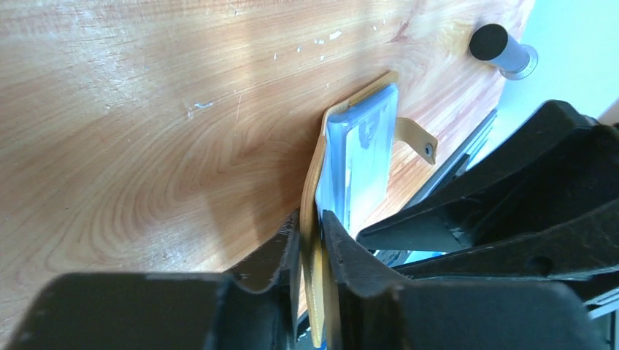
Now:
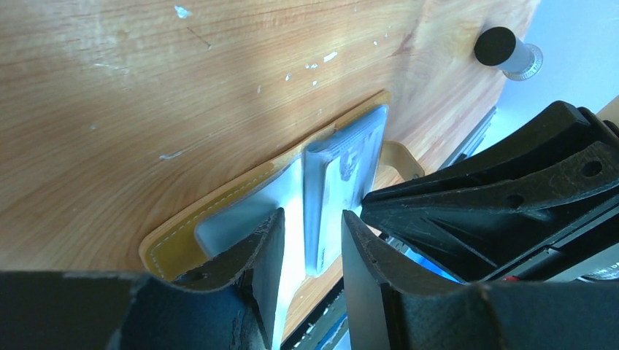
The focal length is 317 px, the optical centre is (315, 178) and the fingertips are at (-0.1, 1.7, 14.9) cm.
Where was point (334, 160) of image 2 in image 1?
[353, 129]
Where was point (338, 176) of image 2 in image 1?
[358, 143]
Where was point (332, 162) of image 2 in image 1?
[351, 130]
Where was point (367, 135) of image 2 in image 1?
[382, 108]
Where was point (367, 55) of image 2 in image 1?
[367, 38]
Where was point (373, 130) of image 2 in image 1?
[387, 104]
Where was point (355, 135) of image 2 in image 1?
[368, 110]
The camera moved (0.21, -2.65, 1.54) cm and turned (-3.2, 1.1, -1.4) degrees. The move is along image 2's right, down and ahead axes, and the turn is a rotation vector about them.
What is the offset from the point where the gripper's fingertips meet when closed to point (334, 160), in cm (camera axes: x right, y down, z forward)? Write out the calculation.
Match in image 1: (353, 129)
Lens distortion: small
With the camera's turn undone = (353, 129) rotated by (3.2, -1.1, 1.4) degrees = (349, 112)
Parallax in y = 112 − 160 = -48 px
Pixels from centre = 112 − 178 = -66 px
Depth = (focal length × move down − pixels from centre × move ahead) ÷ parallax = (317 × (-2.65) − (-66) × 1.54) ÷ (-48) = (-840.05 − (-101.64)) ÷ (-48) = -738.41 ÷ (-48) = 15.4 cm
Right of the camera = (x − centre x) × depth ÷ focal length = (334 − 315) × 15.4 ÷ 317 = 0.9 cm
Down from the camera = (y − centre y) × depth ÷ focal length = (160 − 178) × 15.4 ÷ 317 = -0.9 cm
From the fingertips = (right, down, depth) − fingertips = (0.9, -0.9, 15.4) − (-0.1, 1.7, 14.9) = (1.0, -2.6, 0.5) cm
Between the fingers? no
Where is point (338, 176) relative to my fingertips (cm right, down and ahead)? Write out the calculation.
Match in image 1: (358, 143)
Lens distortion: small
With the camera's turn undone = (358, 143) rotated by (3.2, -1.1, 1.4) degrees = (353, 126)
Parallax in y = 126 − 176 = -50 px
Pixels from centre = 126 − 178 = -52 px
Depth = (focal length × move down − pixels from centre × move ahead) ÷ parallax = (317 × (-2.65) − (-52) × 1.54) ÷ (-50) = (-840.05 − (-80.08)) ÷ (-50) = -759.97 ÷ (-50) = 15.2 cm
Right of the camera = (x − centre x) × depth ÷ focal length = (338 − 315) × 15.2 ÷ 317 = 1.1 cm
Down from the camera = (y − centre y) × depth ÷ focal length = (176 − 178) × 15.2 ÷ 317 = -0.1 cm
From the fingertips = (right, down, depth) − fingertips = (1.1, -0.1, 15.2) − (-0.1, 1.7, 14.9) = (1.2, -1.8, 0.3) cm
Between the fingers? no
